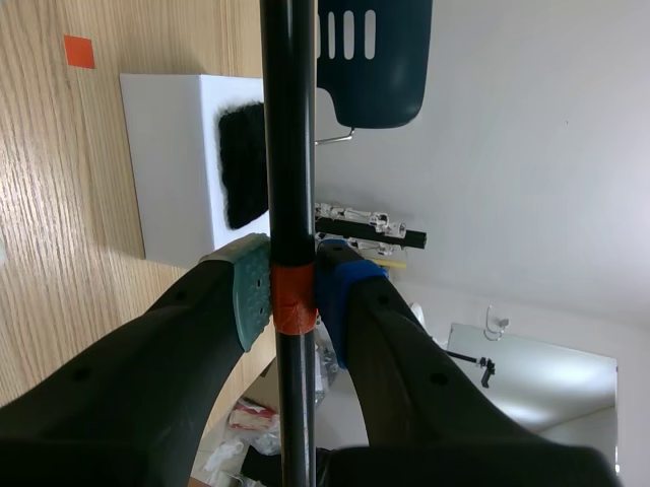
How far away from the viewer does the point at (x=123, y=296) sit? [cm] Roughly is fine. 34 cm
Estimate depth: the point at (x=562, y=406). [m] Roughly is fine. 2.21 m
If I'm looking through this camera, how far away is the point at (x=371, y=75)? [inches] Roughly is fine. 39 in
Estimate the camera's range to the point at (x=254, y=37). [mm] 447 mm
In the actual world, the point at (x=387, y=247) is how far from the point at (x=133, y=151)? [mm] 1799 mm
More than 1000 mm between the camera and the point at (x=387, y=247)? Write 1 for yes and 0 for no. 1
